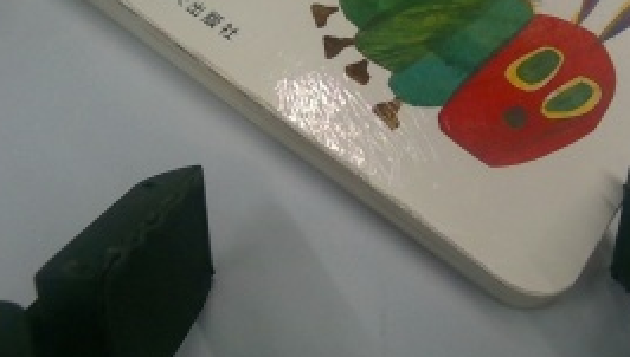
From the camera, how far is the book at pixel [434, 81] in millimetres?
97 mm
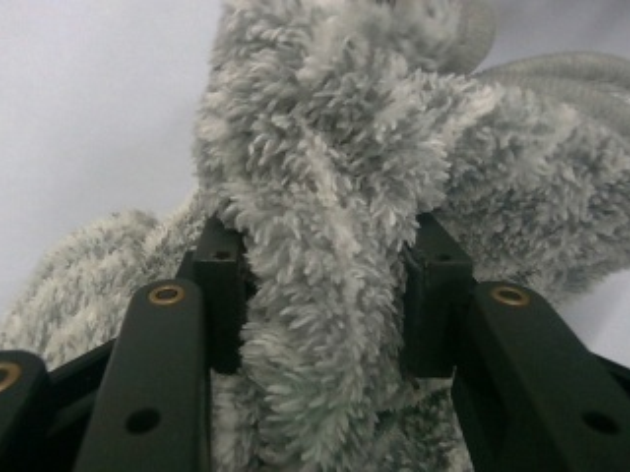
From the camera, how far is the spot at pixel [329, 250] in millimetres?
83 mm
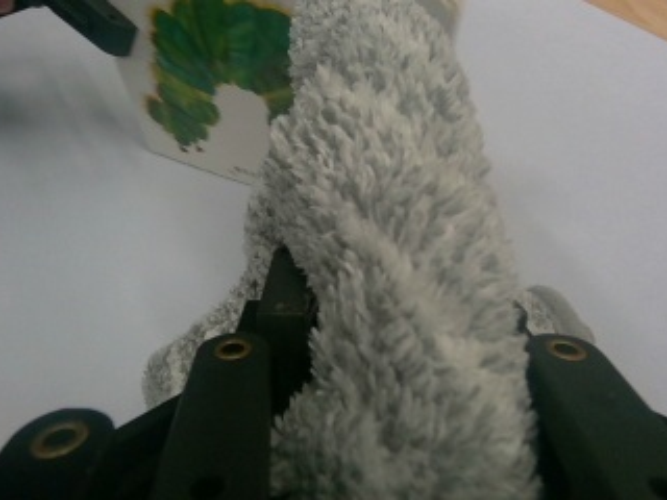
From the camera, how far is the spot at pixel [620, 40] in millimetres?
344 mm
